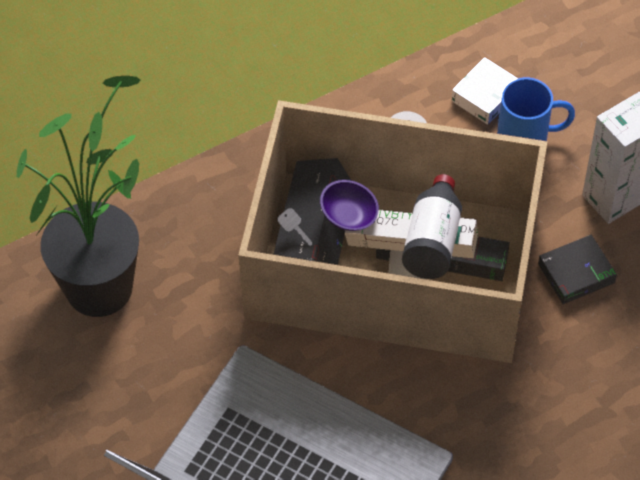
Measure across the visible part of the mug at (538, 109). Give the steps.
Physical span ≈ 10.8 cm
Endpoints: (501, 104), (574, 115)
Span in the image = √((574 − 501)² + (115 − 104)²) = 74 px
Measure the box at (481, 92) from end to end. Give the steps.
Physical span ≈ 8.3 cm
Endpoints: (469, 112), (497, 67)
Span in the image = √((497 − 469)² + (112 − 67)²) = 53 px
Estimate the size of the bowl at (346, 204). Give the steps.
Physical span ≈ 8.2 cm
Endpoints: (322, 192), (375, 218)
Span in the image = √((375 − 322)² + (218 − 192)²) = 59 px
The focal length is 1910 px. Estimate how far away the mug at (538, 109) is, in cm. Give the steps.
Distance = focal length × physical span ÷ span in the image = 1910 × 10.8 ÷ 74 = 278.8 cm
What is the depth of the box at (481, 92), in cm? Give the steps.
Distance = focal length × physical span ÷ span in the image = 1910 × 8.3 ÷ 53 = 299.1 cm
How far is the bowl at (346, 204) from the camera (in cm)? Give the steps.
Distance = focal length × physical span ÷ span in the image = 1910 × 8.2 ÷ 59 = 265.5 cm
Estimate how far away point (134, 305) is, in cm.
271.0
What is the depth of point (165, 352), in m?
2.669
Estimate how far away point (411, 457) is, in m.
2.567
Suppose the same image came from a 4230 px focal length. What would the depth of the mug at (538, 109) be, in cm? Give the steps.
Distance = focal length × physical span ÷ span in the image = 4230 × 10.8 ÷ 74 = 617.4 cm
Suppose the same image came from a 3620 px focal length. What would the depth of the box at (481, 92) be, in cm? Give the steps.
Distance = focal length × physical span ÷ span in the image = 3620 × 8.3 ÷ 53 = 566.9 cm
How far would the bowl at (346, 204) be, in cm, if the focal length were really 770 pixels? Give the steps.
Distance = focal length × physical span ÷ span in the image = 770 × 8.2 ÷ 59 = 107.0 cm
